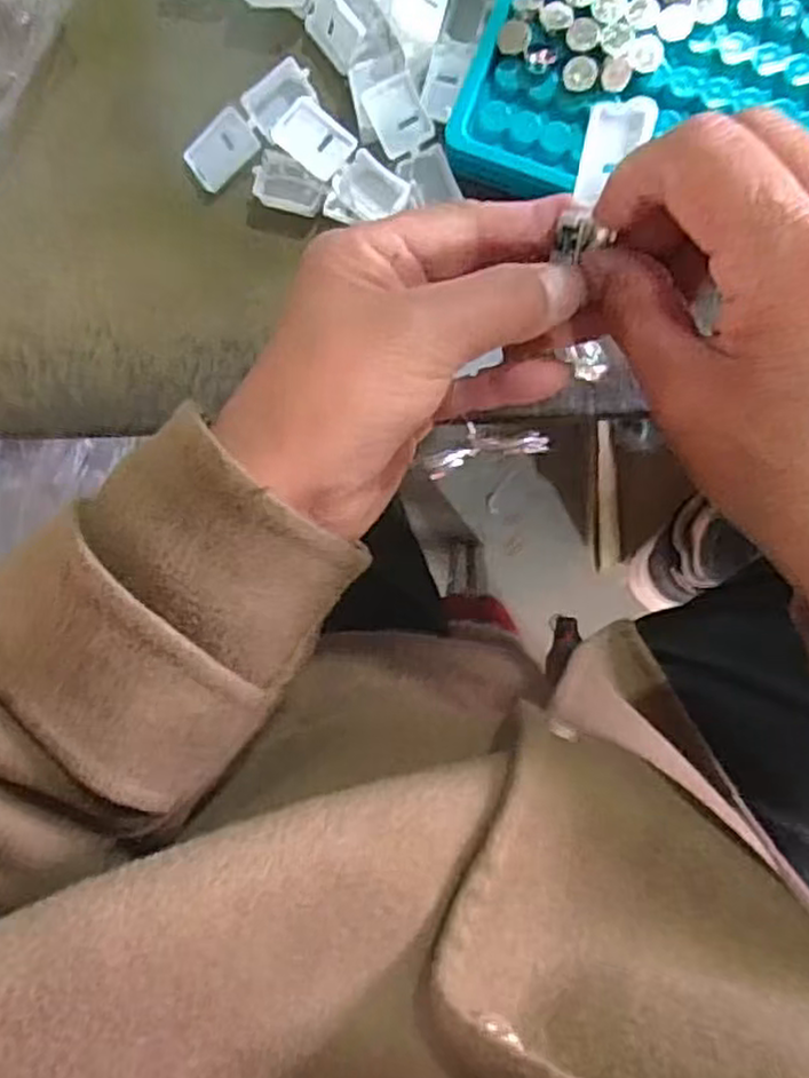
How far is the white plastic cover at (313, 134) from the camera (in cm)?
29.6
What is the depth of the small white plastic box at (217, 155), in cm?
30.7
